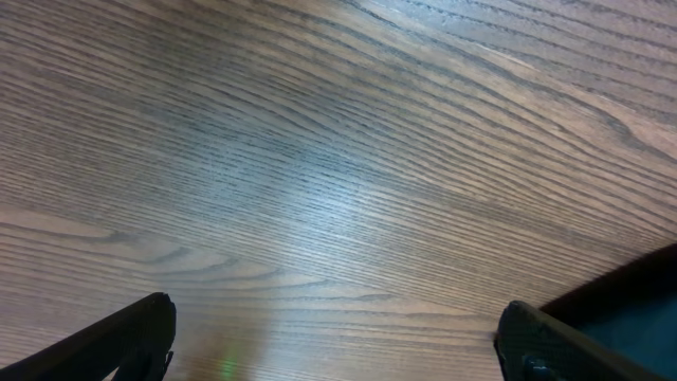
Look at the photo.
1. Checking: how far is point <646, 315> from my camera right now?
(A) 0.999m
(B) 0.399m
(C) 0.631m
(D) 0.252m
D
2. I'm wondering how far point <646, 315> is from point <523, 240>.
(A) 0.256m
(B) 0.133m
B
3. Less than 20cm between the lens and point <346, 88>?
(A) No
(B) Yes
B
